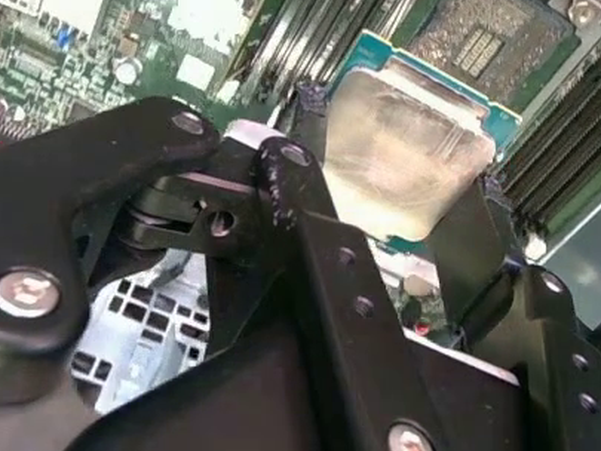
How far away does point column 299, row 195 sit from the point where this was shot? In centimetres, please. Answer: 10.1
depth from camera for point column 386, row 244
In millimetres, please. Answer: 162
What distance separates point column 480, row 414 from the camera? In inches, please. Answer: 3.2
